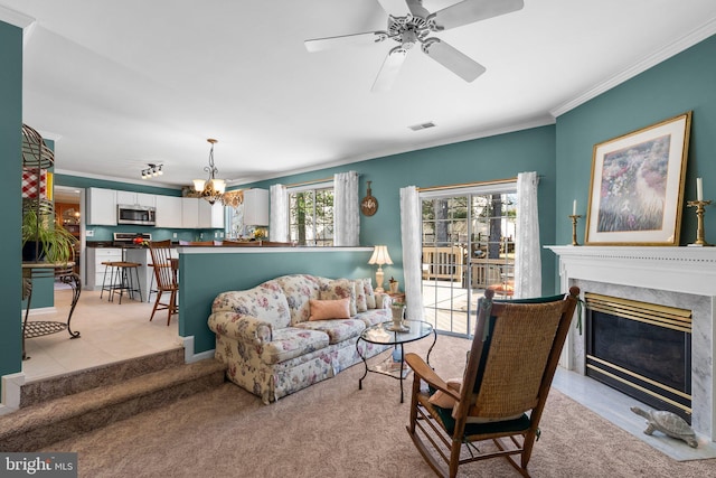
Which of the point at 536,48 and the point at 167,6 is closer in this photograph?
the point at 167,6

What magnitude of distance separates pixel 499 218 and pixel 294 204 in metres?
4.17

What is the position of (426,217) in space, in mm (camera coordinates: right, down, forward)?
(1061, -328, 5145)

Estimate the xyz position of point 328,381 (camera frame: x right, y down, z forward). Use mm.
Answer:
(-291, 1393, 3271)

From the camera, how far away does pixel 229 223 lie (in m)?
8.48

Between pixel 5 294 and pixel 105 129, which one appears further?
pixel 105 129

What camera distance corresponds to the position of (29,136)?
8.27 feet

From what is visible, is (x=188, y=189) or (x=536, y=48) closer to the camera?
(x=536, y=48)

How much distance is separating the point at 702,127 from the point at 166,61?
4.12m

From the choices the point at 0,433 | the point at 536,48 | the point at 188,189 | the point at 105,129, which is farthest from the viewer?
the point at 188,189

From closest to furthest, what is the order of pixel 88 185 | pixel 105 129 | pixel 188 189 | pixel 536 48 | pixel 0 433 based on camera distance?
1. pixel 0 433
2. pixel 536 48
3. pixel 105 129
4. pixel 88 185
5. pixel 188 189

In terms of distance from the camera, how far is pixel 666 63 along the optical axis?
8.62 feet

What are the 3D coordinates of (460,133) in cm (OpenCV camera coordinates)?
(141, -144, 458)

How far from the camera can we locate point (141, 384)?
2713 millimetres

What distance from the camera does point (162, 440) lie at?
7.51ft

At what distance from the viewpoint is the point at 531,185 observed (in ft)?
13.3

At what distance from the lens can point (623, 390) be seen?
295cm

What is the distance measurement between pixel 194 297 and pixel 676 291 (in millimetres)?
4082

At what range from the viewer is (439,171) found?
4926 mm

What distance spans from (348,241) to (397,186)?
127 centimetres

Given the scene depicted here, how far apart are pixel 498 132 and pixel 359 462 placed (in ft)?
13.3

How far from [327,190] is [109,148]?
3560 mm

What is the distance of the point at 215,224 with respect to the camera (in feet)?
27.4
